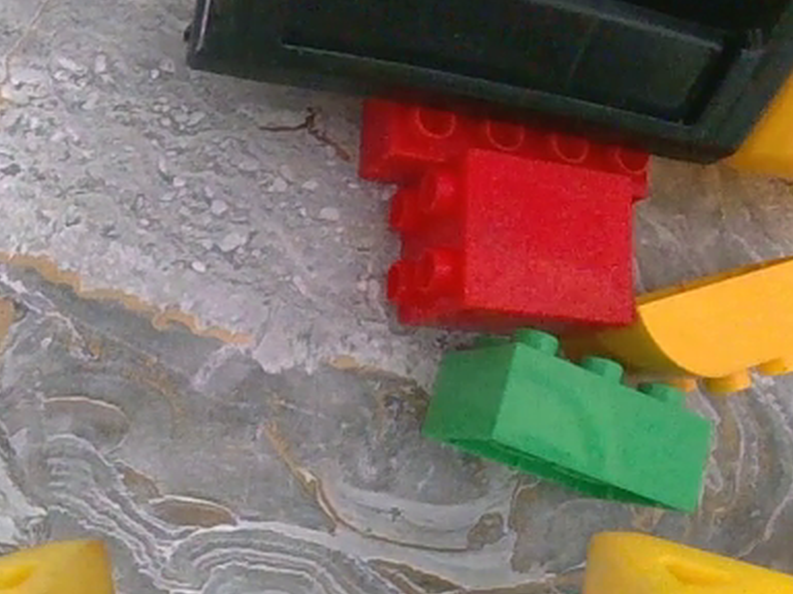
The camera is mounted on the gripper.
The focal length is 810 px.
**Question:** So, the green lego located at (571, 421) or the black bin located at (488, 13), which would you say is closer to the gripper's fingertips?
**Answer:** the green lego

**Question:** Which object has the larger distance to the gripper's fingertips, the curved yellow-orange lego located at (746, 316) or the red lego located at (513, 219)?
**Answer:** the curved yellow-orange lego

